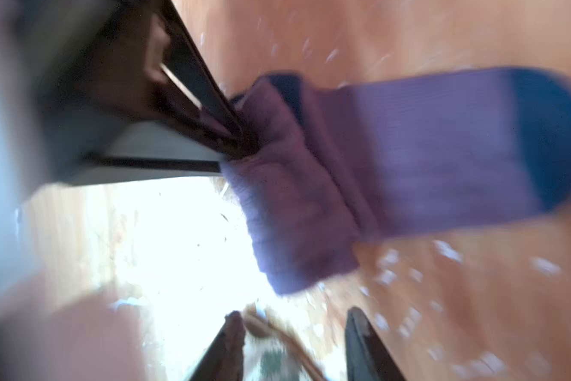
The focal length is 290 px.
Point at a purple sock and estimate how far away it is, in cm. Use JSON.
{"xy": [440, 152], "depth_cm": 15.7}
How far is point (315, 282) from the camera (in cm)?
13.6
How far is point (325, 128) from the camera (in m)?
0.165
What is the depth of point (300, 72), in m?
0.183
